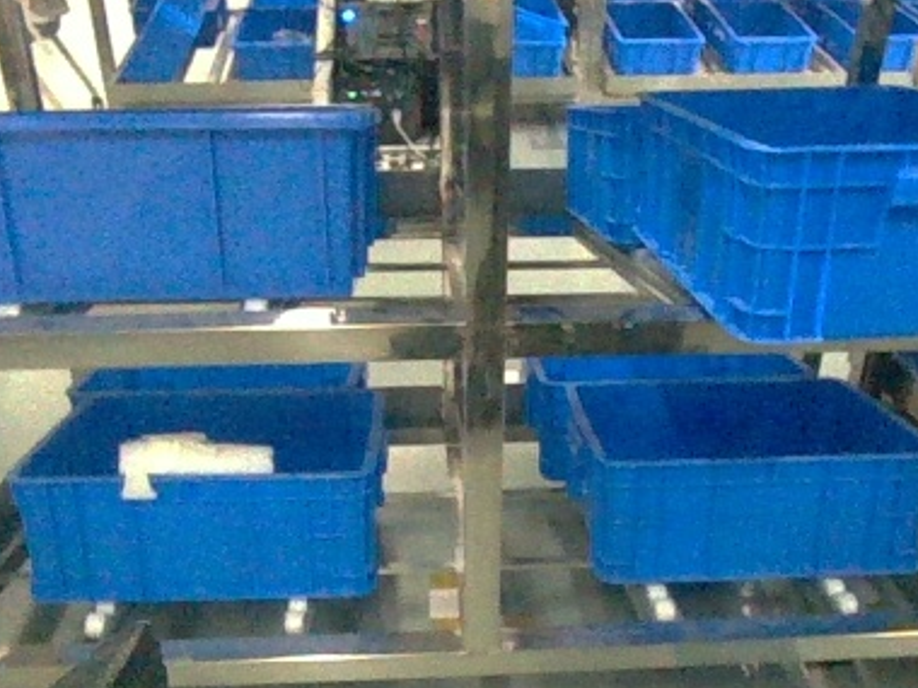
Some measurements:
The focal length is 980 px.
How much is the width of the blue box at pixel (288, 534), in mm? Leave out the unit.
414

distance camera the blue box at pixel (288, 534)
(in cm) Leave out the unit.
115.4

